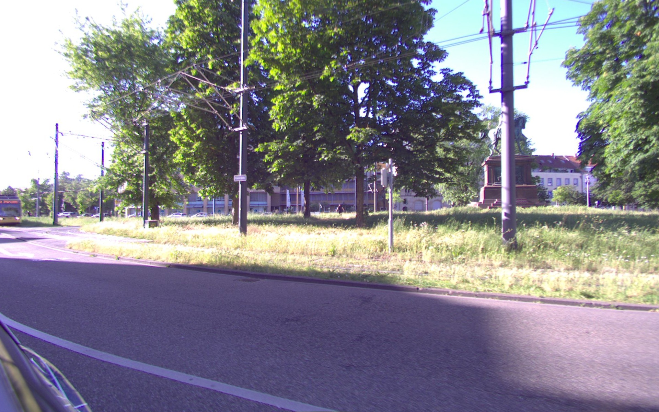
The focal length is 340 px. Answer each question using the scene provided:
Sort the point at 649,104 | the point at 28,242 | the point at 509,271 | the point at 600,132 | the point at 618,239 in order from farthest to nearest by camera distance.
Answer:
the point at 600,132, the point at 28,242, the point at 649,104, the point at 618,239, the point at 509,271

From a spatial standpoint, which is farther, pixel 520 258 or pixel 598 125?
pixel 598 125

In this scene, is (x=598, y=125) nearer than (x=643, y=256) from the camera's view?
No

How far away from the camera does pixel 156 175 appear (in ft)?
87.5

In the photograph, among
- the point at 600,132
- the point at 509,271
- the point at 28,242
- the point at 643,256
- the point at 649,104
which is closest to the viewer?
the point at 509,271

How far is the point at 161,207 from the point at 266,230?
13.1 m

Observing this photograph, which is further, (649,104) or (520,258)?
(649,104)

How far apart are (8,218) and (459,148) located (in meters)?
46.9

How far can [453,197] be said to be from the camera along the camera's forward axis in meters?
58.4

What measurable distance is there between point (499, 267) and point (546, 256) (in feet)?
6.43

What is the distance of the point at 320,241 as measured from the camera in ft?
42.3

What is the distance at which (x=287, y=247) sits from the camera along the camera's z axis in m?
13.1

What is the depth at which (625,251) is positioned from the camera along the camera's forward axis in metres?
9.61

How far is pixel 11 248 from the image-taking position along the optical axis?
15.4m

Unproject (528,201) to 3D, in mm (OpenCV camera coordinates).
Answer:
(20319, -350, 34148)

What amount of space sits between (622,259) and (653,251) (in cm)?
92

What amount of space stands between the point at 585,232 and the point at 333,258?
8019 millimetres

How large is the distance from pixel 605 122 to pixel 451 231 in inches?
578

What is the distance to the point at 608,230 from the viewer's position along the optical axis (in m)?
11.3

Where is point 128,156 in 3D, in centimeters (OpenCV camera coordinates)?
(-1465, -355, 2562)

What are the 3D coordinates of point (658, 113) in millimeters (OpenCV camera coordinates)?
(16720, -4464, 17162)

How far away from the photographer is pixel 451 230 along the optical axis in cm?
1243

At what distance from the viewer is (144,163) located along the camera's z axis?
24372 mm
